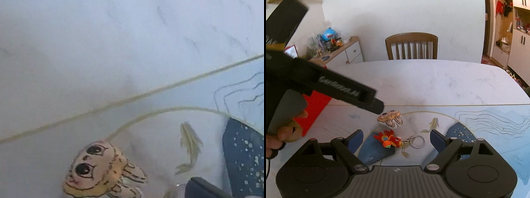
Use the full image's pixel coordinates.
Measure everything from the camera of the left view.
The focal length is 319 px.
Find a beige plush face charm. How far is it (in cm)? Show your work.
Pixel: (100, 174)
Edges: (71, 164), (136, 185)
Size in the image = sqrt((136 - 71)^2 + (185 - 164)^2) = 68 px
True size: about 4.6 cm
Depth = focal length * true size / size in the image = 319 * 4.6 / 68 = 21.6 cm
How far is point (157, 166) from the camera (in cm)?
24.4
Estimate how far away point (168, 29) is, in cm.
33.6
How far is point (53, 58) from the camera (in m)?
0.290
